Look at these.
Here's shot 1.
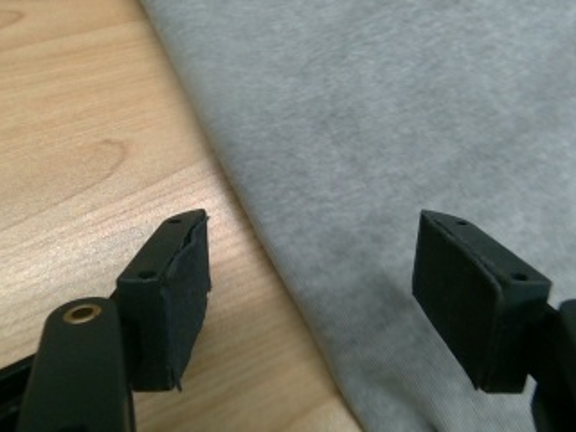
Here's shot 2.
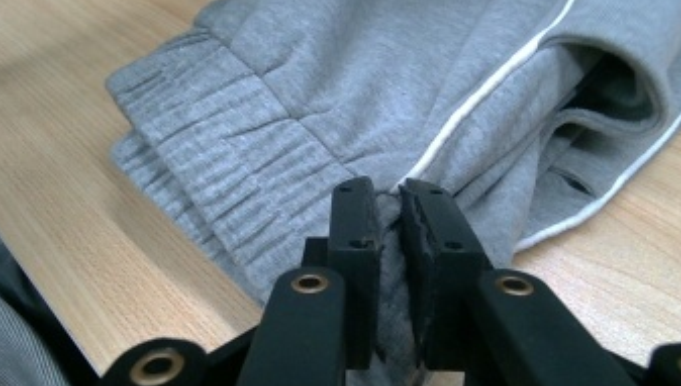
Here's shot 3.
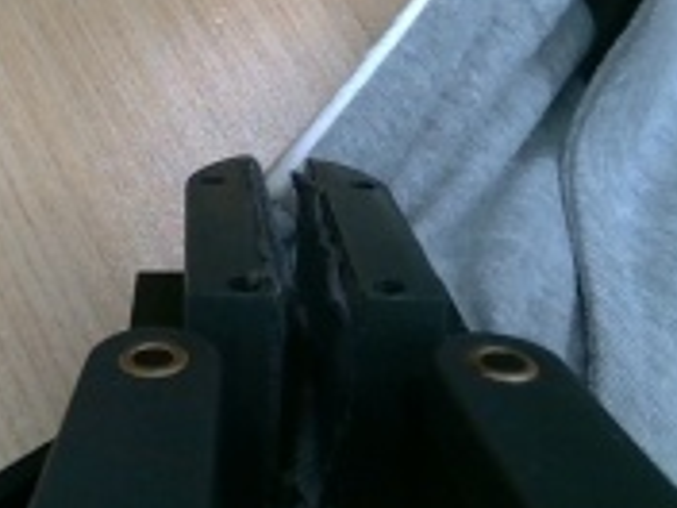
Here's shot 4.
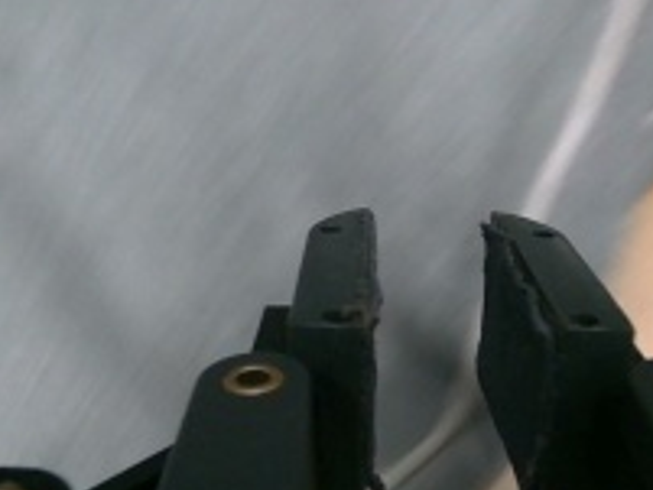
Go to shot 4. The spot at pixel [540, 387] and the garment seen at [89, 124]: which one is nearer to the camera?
the spot at pixel [540, 387]
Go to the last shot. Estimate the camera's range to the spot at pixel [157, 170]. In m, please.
about 0.156 m
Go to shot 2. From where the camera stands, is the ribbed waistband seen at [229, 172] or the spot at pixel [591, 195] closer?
the ribbed waistband seen at [229, 172]
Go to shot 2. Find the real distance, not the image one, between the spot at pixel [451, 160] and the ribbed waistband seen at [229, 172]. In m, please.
about 0.053 m
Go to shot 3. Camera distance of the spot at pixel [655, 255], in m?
about 0.133 m
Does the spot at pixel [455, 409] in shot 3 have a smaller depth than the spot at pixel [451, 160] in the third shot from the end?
yes
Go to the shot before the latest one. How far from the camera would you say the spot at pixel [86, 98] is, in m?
about 0.130 m
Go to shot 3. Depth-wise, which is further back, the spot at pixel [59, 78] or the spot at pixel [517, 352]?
the spot at pixel [59, 78]
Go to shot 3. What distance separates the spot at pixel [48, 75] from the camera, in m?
about 0.129 m
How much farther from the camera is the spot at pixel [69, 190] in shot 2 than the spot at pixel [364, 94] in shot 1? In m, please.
0.028 m
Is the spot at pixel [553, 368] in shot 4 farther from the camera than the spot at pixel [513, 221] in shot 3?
no
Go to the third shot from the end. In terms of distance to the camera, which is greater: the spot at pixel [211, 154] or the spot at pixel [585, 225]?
the spot at pixel [585, 225]
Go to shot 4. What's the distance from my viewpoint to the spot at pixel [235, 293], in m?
about 0.135 m
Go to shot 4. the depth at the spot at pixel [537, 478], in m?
about 0.077 m
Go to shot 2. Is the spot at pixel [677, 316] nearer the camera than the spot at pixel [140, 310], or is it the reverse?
the spot at pixel [677, 316]
